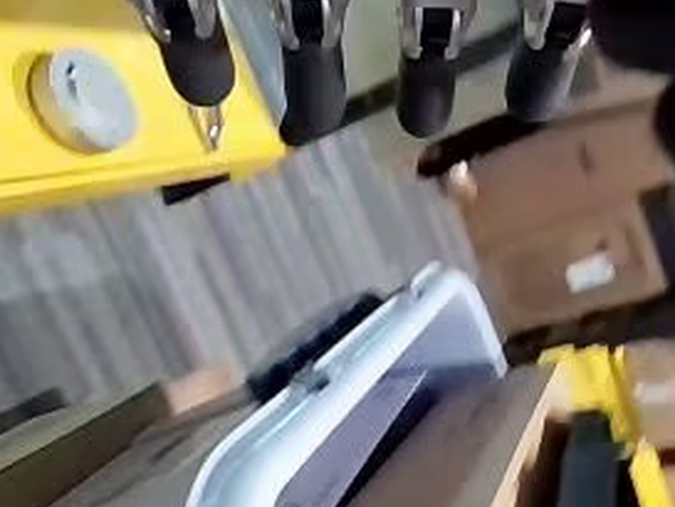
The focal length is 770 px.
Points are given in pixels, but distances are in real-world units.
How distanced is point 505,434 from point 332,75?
1.069ft

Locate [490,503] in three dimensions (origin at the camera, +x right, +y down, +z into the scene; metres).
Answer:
(0.075, 0.122, 0.364)

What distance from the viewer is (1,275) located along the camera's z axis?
75.7 cm

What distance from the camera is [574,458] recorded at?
438mm

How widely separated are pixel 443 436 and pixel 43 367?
0.442m

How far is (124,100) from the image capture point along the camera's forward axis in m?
0.680

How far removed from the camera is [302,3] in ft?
0.528

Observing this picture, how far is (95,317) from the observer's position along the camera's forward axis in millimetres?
838

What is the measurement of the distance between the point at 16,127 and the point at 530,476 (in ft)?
1.400

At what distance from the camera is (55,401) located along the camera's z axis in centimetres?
75.6

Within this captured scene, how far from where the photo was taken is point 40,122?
0.596 metres

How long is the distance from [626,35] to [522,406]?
461 mm

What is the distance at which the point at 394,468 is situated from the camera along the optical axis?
1.557 feet

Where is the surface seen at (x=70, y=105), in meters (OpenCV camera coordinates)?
(-0.202, -0.111, 0.611)

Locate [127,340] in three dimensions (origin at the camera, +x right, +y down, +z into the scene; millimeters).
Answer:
(-233, 98, 862)

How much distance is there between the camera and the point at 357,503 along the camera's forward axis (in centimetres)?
44.0
